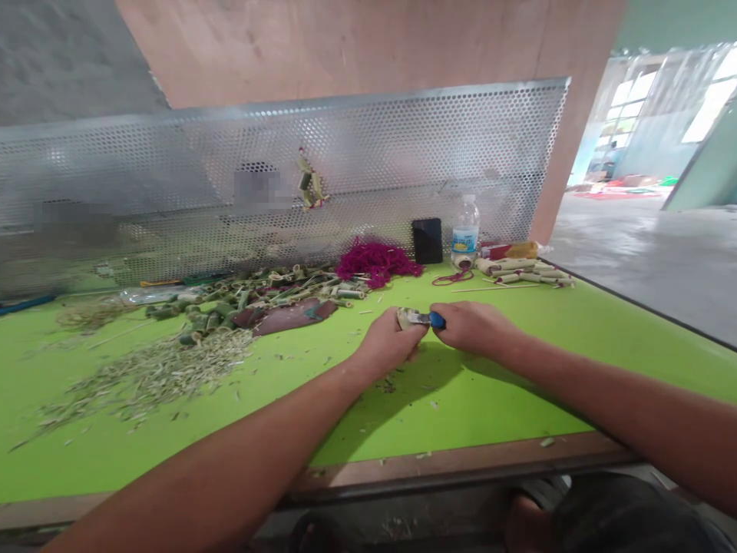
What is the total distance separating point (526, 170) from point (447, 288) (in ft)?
1.473

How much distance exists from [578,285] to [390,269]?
433 millimetres

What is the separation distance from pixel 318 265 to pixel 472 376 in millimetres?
576

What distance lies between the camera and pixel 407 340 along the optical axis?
0.299 metres

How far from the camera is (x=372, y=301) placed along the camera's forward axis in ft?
1.803

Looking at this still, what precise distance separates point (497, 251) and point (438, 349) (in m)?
0.441

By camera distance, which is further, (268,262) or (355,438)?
(268,262)

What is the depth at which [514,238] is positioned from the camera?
2.276ft

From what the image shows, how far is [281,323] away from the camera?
1.674 ft

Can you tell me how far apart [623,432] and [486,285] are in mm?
385

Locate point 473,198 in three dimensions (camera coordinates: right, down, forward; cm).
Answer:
(26.8, -26.1, 60.0)

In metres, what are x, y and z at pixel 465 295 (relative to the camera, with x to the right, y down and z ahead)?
(0.218, 0.057, 0.529)

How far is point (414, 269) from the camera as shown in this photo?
25.77 inches

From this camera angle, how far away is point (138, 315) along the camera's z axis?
2.158ft

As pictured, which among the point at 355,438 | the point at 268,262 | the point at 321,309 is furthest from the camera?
the point at 268,262

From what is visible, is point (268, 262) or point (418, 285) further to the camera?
point (268, 262)

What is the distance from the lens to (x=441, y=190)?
2.059ft

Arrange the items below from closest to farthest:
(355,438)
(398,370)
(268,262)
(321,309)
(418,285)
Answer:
(355,438) < (398,370) < (321,309) < (418,285) < (268,262)

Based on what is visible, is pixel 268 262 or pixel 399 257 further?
pixel 268 262

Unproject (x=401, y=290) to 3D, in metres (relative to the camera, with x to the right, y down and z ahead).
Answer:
(0.082, 0.045, 0.588)

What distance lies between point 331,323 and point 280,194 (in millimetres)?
1125

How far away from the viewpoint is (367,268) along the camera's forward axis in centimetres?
64.2

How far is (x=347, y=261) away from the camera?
0.653m
